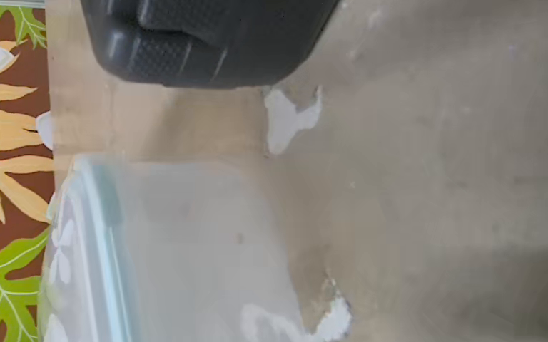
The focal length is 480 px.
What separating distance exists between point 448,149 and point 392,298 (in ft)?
0.121

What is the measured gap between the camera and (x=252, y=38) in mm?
133

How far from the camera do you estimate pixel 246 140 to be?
18.8 cm

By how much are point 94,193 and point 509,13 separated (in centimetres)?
10.5

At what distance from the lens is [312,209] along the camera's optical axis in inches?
6.20

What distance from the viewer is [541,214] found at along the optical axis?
105 millimetres

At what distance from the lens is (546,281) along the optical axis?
10.4 centimetres

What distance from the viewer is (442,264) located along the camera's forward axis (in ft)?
0.400

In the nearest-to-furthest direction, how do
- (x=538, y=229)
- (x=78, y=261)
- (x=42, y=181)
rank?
(x=538, y=229) < (x=78, y=261) < (x=42, y=181)

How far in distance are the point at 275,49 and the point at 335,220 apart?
0.049 metres

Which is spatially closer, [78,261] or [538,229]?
[538,229]

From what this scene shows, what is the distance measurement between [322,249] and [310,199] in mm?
15

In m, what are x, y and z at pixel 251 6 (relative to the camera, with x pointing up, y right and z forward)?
(0.038, -0.006, 0.124)

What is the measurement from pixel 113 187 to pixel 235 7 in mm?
60

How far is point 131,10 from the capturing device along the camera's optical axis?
115 millimetres

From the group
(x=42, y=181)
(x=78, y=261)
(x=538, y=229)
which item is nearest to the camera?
(x=538, y=229)

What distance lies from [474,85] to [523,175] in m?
0.019

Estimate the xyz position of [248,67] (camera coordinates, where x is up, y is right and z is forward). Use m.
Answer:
(0.027, -0.008, 0.141)

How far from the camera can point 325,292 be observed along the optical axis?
154mm

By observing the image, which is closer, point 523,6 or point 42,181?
point 523,6

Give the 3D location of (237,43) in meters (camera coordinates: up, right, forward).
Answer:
(0.031, -0.010, 0.131)

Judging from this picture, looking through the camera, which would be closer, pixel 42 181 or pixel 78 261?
pixel 78 261

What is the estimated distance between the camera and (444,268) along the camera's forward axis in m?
0.121
